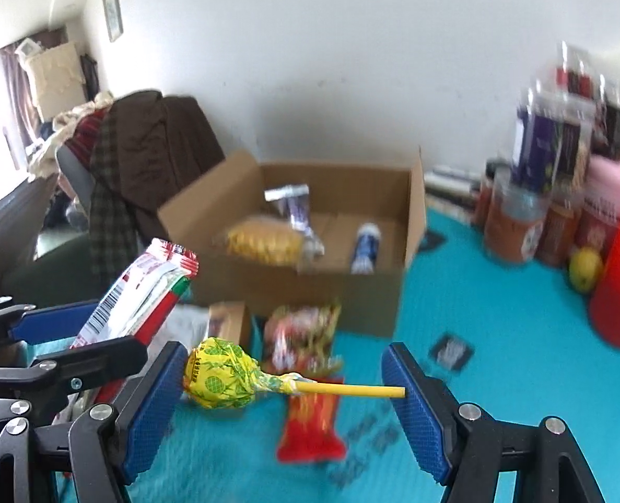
Q1. Tell me the distance from the viewpoint to the yellow-wrapped lollipop near column 225, row 372.
A1. About 4 in.

Q2. Is the spot at column 419, row 207 nearer the camera than the open cardboard box near column 308, row 242, or is it the reverse?
A2. The spot at column 419, row 207.

Q3. What's the camera depth reading for the spot at column 353, row 6?
A3. About 21 in.

Q4. distance the spot at column 245, row 239 and the open cardboard box near column 308, row 242
A4. About 3 in.

Q5. Next, the distance between the yellow-wrapped lollipop near column 225, row 372 and the spot at column 232, row 48.
A5. About 40 in.

